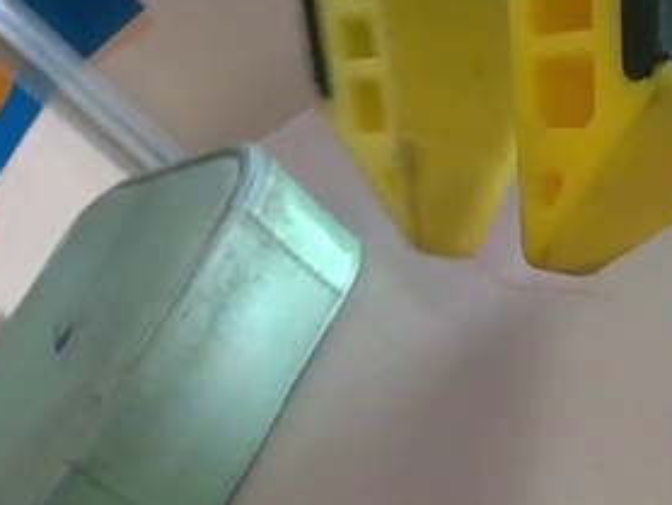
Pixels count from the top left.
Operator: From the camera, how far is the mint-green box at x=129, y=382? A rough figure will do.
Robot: Approximately 18 inches.
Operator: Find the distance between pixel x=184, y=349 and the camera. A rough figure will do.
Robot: Maybe 18 inches.
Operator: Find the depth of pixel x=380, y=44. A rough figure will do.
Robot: Approximately 6 inches.
